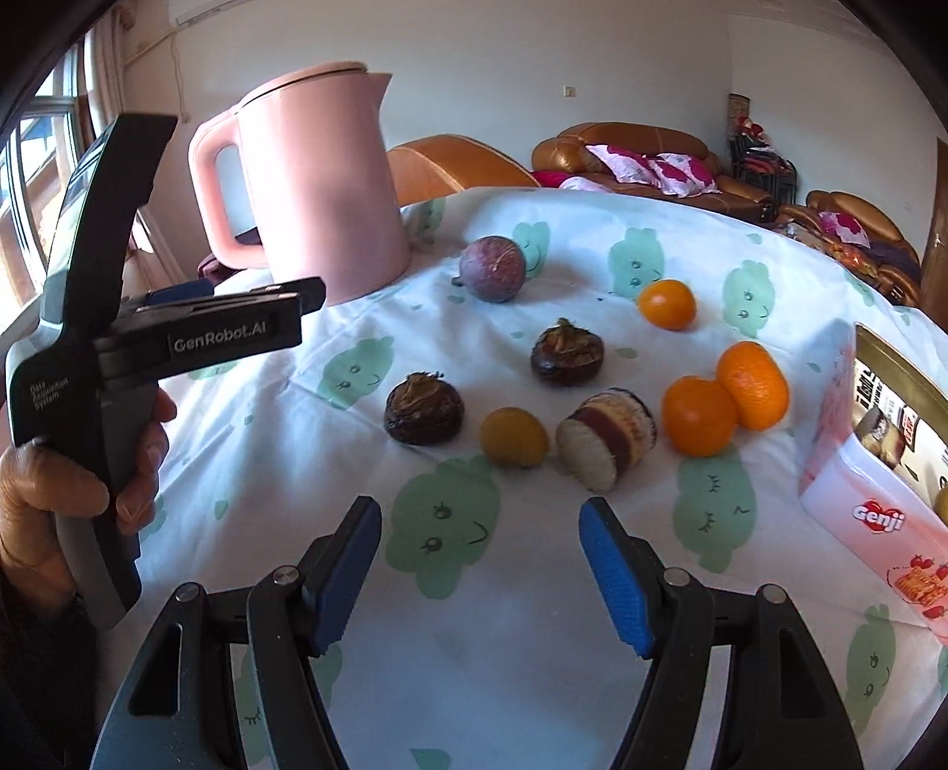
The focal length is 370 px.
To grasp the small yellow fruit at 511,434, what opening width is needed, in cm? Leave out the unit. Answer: 2.9
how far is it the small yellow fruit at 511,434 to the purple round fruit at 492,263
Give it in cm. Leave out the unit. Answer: 13.3
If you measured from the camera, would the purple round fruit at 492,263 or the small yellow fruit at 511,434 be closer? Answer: small yellow fruit
